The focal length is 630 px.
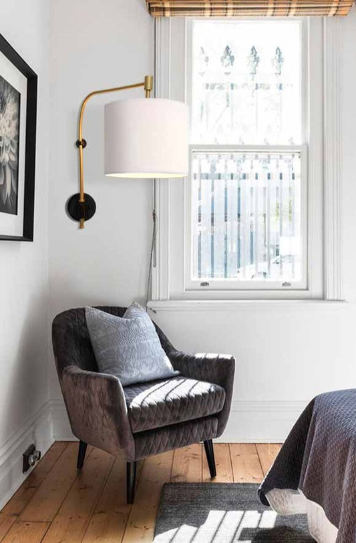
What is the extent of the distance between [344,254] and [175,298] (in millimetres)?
1007

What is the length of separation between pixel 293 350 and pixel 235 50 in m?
1.79

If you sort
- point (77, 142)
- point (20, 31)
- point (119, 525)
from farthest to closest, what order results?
point (77, 142) → point (20, 31) → point (119, 525)

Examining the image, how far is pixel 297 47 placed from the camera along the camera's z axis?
3.69 meters

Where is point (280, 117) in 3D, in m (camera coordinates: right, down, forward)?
(0.61, -0.91, 3.73)

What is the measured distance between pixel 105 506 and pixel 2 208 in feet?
4.40

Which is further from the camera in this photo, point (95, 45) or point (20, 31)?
point (95, 45)

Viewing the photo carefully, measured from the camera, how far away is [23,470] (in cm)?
300

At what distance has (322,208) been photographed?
3.65 metres

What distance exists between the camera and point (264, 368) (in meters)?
3.64

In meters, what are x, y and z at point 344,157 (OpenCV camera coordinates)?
(0.96, -0.66, 3.63)

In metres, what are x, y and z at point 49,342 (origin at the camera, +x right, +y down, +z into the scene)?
(-0.74, 0.41, 3.66)

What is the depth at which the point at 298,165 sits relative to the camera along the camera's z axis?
371 centimetres

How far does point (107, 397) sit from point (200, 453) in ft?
3.30

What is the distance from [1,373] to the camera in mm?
2789

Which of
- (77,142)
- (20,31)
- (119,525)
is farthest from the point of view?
(77,142)

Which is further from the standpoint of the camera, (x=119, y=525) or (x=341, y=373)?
(x=341, y=373)

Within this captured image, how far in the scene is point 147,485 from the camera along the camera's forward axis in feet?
9.61

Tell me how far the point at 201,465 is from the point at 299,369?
2.74ft

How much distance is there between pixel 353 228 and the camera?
144 inches

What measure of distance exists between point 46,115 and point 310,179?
1554 mm

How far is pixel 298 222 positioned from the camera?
371 centimetres

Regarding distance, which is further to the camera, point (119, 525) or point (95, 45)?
point (95, 45)
